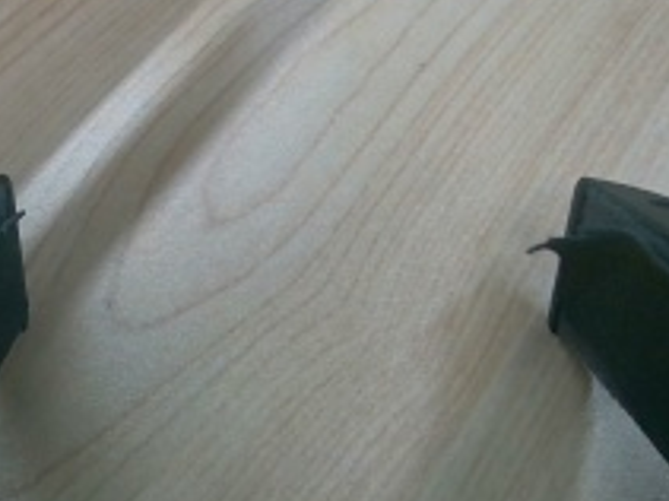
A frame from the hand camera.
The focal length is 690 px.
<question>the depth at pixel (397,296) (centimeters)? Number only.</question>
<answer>10.7</answer>
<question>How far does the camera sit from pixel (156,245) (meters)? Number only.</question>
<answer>0.105</answer>
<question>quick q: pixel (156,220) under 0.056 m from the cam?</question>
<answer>No</answer>
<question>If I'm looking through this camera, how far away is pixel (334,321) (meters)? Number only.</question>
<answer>0.104</answer>
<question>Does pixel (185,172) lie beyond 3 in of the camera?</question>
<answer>Yes</answer>
